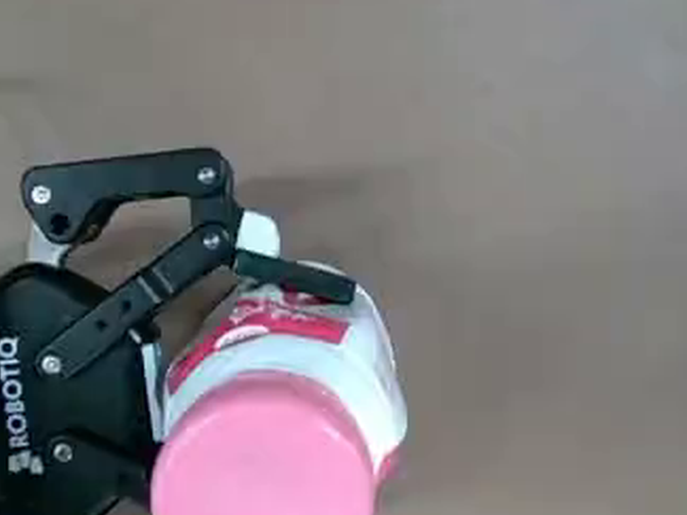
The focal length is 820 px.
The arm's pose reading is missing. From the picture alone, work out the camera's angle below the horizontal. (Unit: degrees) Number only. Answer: 87
